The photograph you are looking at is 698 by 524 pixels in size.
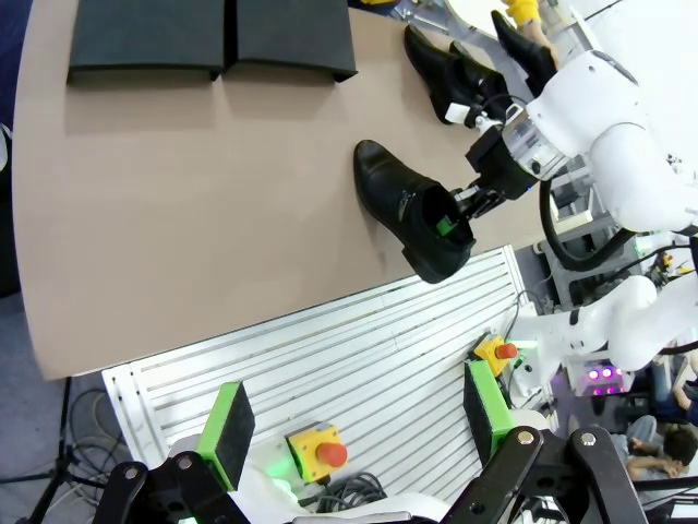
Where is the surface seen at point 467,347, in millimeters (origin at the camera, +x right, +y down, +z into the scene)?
(271, 188, 902)

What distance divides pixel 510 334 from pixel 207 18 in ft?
3.145

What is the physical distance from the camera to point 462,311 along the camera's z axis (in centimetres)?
91.9

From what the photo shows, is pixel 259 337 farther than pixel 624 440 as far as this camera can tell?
No

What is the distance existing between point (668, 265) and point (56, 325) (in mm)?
3070

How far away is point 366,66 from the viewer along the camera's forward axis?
720 millimetres

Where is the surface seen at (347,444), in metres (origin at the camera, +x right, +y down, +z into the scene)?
(-0.011, 0.322, 0.674)

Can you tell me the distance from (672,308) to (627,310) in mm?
127

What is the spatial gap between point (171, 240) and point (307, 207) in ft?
0.673

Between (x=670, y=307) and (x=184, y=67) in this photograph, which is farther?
(x=670, y=307)

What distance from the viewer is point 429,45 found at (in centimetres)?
77.9

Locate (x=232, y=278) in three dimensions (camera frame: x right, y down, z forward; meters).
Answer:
(-0.152, 0.013, 0.486)

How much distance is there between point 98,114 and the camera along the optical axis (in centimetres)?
41.5

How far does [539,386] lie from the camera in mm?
943

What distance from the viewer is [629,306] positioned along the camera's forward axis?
2.314 feet

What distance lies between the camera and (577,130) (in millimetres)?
376

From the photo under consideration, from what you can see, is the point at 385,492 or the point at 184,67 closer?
the point at 184,67

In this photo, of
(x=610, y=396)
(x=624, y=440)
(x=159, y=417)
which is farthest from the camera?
(x=610, y=396)

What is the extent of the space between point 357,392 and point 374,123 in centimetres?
49.7

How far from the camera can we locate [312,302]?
21.40 inches

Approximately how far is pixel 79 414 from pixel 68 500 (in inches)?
12.05

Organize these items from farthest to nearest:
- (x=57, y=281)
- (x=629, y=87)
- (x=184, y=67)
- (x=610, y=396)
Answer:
(x=610, y=396) → (x=184, y=67) → (x=57, y=281) → (x=629, y=87)

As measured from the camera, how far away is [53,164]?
37.3 centimetres
